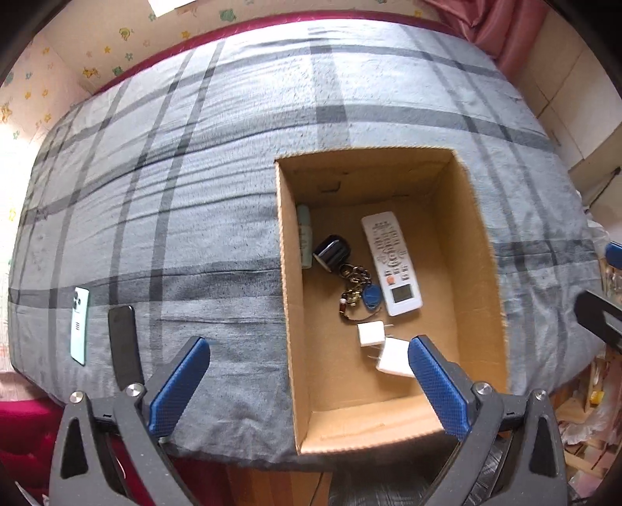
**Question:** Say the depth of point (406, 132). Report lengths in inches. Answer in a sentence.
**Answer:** That's 14.2 in.

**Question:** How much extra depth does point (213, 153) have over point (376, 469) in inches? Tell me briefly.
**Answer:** Roughly 5.7 in.

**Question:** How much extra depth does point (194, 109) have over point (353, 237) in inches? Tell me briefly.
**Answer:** Approximately 4.3 in.

